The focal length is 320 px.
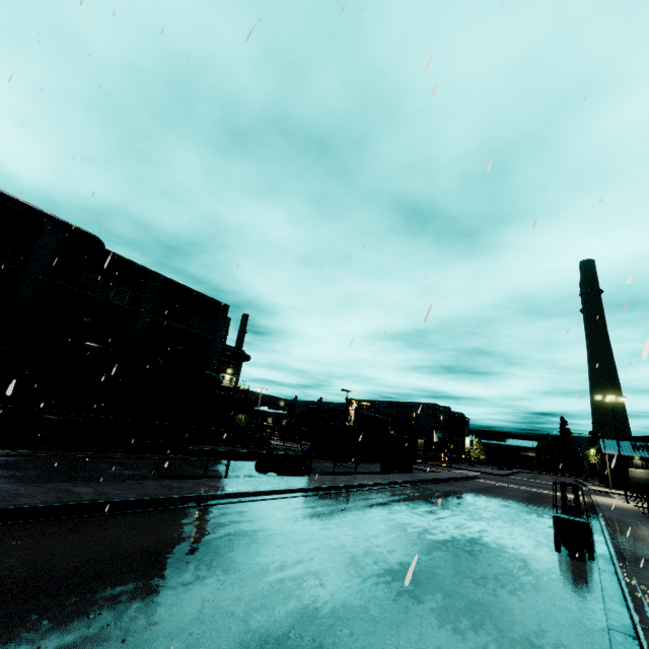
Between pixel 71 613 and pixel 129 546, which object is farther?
pixel 129 546

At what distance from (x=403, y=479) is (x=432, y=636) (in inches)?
886

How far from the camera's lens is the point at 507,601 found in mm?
6797

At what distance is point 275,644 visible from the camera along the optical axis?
4492mm

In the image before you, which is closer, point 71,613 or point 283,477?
point 71,613

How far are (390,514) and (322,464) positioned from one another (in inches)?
771

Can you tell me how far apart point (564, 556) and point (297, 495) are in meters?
10.0

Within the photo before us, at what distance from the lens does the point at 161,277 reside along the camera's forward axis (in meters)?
30.8

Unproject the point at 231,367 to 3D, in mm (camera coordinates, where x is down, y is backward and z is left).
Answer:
(7417, -55844, 15968)

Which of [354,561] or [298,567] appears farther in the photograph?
[354,561]

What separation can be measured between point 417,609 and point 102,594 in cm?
536

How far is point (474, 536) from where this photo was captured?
11.8 meters

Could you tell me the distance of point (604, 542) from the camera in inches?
531

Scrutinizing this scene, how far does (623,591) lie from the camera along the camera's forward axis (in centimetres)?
772

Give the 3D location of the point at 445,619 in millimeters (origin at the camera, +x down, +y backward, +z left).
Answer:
(5238, -5770, -2155)

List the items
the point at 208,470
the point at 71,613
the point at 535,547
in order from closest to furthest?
the point at 71,613, the point at 535,547, the point at 208,470

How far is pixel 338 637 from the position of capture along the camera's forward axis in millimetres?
4836

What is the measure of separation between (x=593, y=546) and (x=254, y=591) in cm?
1282

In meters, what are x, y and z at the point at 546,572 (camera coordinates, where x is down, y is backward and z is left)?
(6.85, -8.96, -6.12)

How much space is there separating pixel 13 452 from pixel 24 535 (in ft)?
38.2

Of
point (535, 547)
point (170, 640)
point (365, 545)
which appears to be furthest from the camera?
point (535, 547)

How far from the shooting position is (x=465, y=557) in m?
9.37

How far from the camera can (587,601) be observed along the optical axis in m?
7.34
